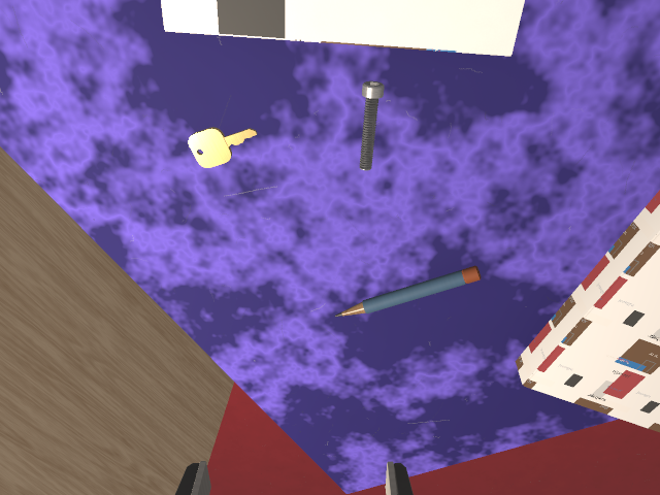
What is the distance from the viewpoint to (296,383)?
43.3 centimetres

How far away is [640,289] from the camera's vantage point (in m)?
0.320

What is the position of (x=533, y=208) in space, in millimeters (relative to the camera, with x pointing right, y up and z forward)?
(132, 25, 324)

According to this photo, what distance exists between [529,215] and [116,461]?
21.04 inches

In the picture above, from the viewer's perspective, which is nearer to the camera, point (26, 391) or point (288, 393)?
point (288, 393)

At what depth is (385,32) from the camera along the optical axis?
10.41 inches

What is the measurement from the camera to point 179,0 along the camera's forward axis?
0.868 ft

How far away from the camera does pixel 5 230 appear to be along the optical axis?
58.7 centimetres

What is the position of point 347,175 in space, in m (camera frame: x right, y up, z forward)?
(0.011, 0.046, 0.322)

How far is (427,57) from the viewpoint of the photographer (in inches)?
10.97

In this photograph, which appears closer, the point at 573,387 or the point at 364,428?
the point at 573,387

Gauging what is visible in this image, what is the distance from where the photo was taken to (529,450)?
160.2 centimetres

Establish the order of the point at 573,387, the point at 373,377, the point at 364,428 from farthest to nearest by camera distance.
the point at 364,428 → the point at 373,377 → the point at 573,387

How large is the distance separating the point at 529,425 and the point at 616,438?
54.27 inches

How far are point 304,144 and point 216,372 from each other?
1.903ft

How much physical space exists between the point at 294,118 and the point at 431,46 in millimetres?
90

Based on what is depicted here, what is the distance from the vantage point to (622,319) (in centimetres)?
33.4
